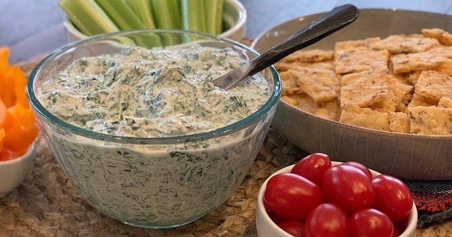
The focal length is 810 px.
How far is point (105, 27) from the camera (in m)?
0.76
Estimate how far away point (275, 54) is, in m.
0.60
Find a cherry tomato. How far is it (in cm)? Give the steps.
Pixel: (292, 196)
Edges: (264, 193), (323, 200)
Size in the image = √((323 − 264)² + (200 − 193)²) = 59 px
Real size ≈ 3.9 cm
Depth = focal length × real size / size in the image = 810 × 3.9 / 59 = 53.5 cm
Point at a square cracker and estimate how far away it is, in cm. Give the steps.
Pixel: (405, 44)
Edges: (369, 46), (439, 44)
Size in the image = √((439 − 369)² + (46 − 44)²) = 70 px
Real size ≈ 6.4 cm
Depth = focal length × real size / size in the image = 810 × 6.4 / 70 = 74.1 cm
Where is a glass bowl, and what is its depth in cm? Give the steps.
Pixel: (153, 161)
Edges: (35, 116), (249, 166)
Size in the image = √((249 − 35)² + (166 − 116)²) = 220 px
Real size ≈ 14.7 cm
Depth = focal length × real size / size in the image = 810 × 14.7 / 220 = 54.1 cm
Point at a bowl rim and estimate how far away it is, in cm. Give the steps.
Pixel: (148, 141)
Edges: (25, 90), (277, 101)
Size in the image = √((277 − 25)² + (101 − 90)²) = 252 px
Real size ≈ 16.6 cm
Depth = focal length × real size / size in the image = 810 × 16.6 / 252 = 53.4 cm
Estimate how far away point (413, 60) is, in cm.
68.7
